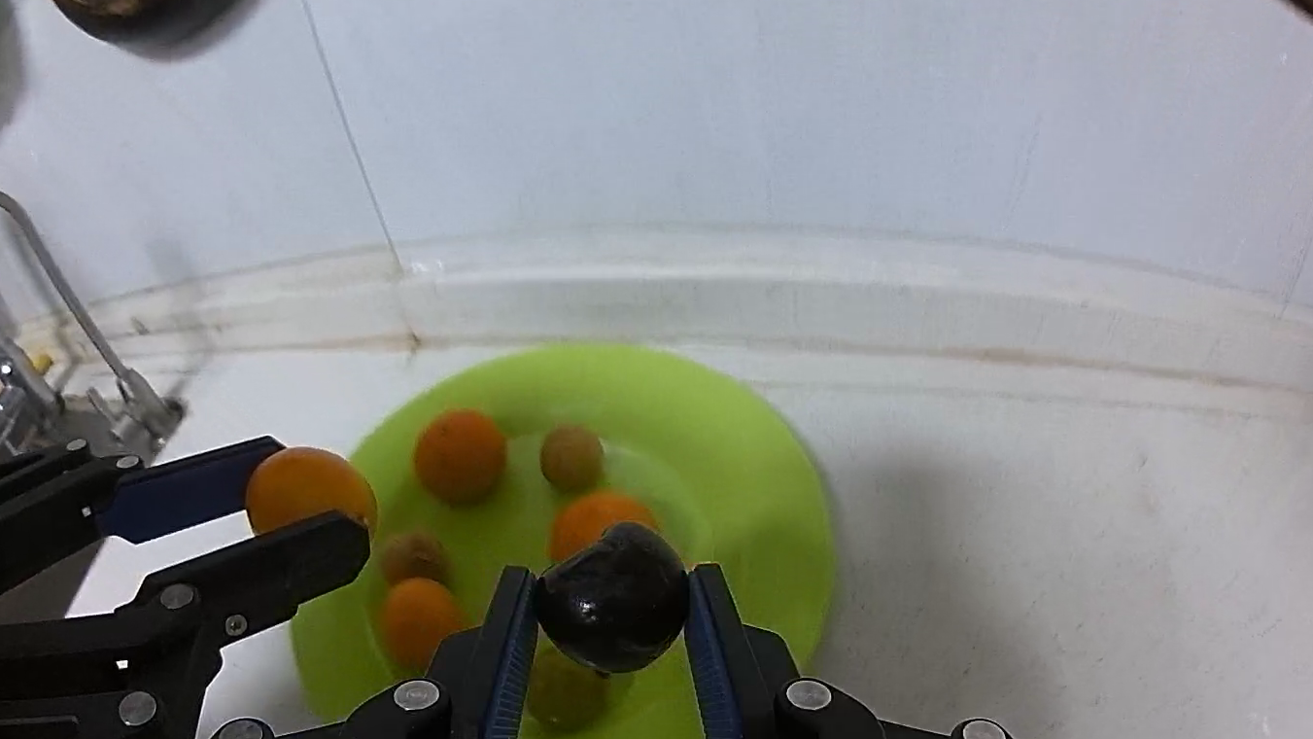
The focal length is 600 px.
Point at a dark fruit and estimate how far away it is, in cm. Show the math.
Pixel: (614, 596)
Edge pixels: (554, 646), (681, 562)
Size in pixels = √((681 − 554)² + (646 − 562)²) = 152 px
Actual size ≈ 2.9 cm
Distance = focal length × actual size ÷ size in pixels = 600 × 2.9 ÷ 152 = 11.4 cm
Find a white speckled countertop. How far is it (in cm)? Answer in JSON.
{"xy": [1038, 530], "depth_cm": 20.6}
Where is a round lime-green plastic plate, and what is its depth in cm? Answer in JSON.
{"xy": [756, 433], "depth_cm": 24.4}
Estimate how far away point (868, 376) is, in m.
0.282
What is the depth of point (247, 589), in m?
0.102
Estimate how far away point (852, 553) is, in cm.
21.9
